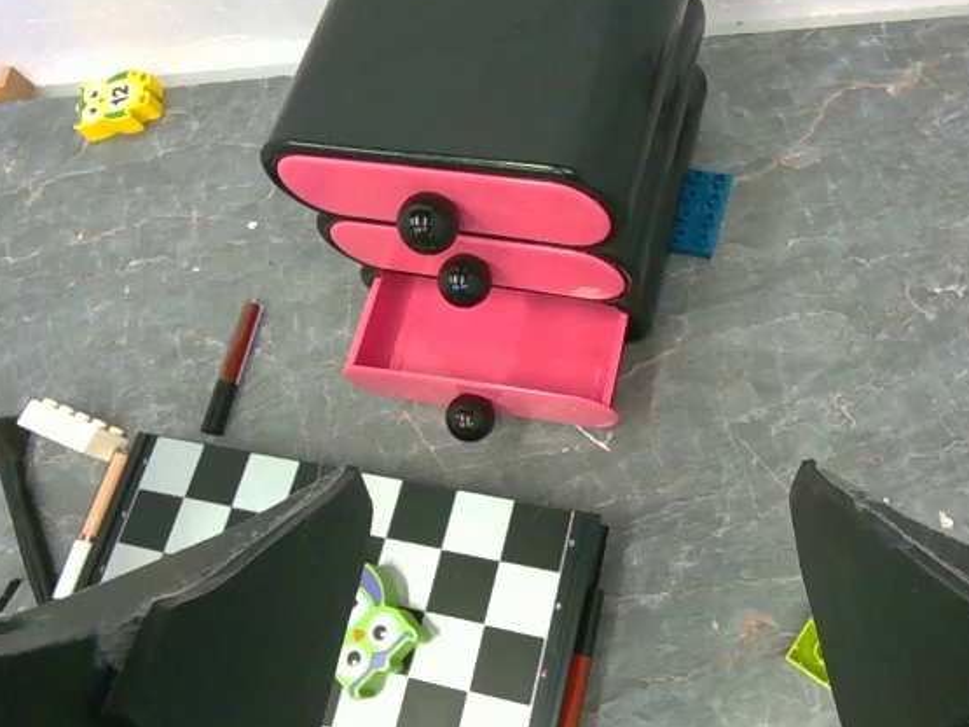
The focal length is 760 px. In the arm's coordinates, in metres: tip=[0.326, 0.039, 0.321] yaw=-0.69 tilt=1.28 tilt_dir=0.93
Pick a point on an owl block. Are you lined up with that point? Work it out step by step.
Owl block: pixel (381, 640)
Going straight down, the gripper lands at: (675, 632)
Offset right in the image ≈ -0.153 m
Offset up in the image ≈ -0.008 m
Image right, in the arm's axes = (cos(yaw), sin(yaw)) = (cos(-0.69), sin(-0.69)) = (0.771, -0.637)
Image up, in the arm's axes = (-sin(yaw), cos(yaw)) = (0.637, 0.771)
Move = offset right * image right + offset up * image up = -0.153 * (0.771, -0.637) + (-0.008) * (0.637, 0.771) = (-0.123, 0.091) m
Target = tip + move = (0.326, 0.039) + (-0.123, 0.091) = (0.203, 0.130) m
Distance to move = sqrt((-0.123)^2 + 0.091^2) = 0.153 m
Lined up (within 0.02 m)? 0.153 >= 0.02, so no
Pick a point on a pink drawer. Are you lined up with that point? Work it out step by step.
Pink drawer: pixel (531, 266)
Going straight down, the gripper lands at: (675, 632)
Offset right in the image ≈ -0.064 m
Offset up in the image ≈ 0.184 m
Image right, in the arm's axes = (cos(yaw), sin(yaw)) = (cos(-0.69), sin(-0.69)) = (0.771, -0.637)
Image up, in the arm's axes = (-sin(yaw), cos(yaw)) = (0.637, 0.771)
Move = offset right * image right + offset up * image up = -0.064 * (0.771, -0.637) + 0.184 * (0.637, 0.771) = (0.068, 0.183) m
Target = tip + move = (0.326, 0.039) + (0.068, 0.183) = (0.394, 0.222) m
Distance to move = sqrt(0.068^2 + 0.183^2) = 0.195 m
Lined up (within 0.02 m)? 0.195 >= 0.02, so no
